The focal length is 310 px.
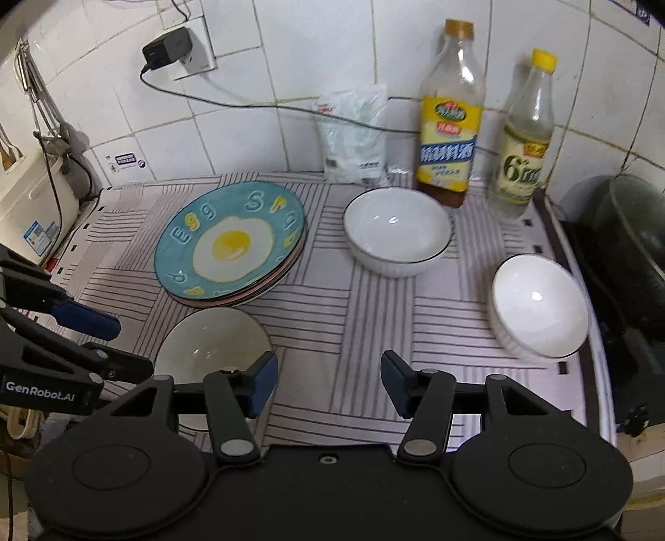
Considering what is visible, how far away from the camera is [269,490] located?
0.150 ft

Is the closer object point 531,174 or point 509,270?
point 509,270

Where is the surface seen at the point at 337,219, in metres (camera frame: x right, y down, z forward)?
(0.014, -0.094, 0.413)

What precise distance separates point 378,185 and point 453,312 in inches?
8.84

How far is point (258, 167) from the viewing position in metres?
0.505

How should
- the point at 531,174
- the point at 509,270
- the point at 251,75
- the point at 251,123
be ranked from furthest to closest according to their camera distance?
the point at 251,123, the point at 251,75, the point at 531,174, the point at 509,270

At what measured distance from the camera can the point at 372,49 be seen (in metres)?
0.312

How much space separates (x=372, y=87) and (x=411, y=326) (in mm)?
310

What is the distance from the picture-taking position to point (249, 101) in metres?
0.401

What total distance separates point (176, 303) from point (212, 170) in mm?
290

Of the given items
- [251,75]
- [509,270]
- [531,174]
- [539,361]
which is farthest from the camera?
[251,75]

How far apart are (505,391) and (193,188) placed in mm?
562

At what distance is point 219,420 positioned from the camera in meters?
0.066

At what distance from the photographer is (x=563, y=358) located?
0.211 m

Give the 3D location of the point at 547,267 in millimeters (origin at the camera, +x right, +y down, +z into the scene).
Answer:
(237, -23, 271)

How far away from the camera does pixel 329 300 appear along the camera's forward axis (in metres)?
0.339

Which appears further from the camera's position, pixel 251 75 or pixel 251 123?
pixel 251 123

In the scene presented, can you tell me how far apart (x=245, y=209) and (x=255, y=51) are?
0.237 meters

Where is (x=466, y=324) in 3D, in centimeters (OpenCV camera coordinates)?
(14.8, 3.8, 30.4)

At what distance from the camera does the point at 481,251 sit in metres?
0.360

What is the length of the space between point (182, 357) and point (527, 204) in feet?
1.588

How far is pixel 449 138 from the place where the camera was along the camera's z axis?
32.8 cm

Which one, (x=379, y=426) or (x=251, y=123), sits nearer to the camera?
(x=379, y=426)
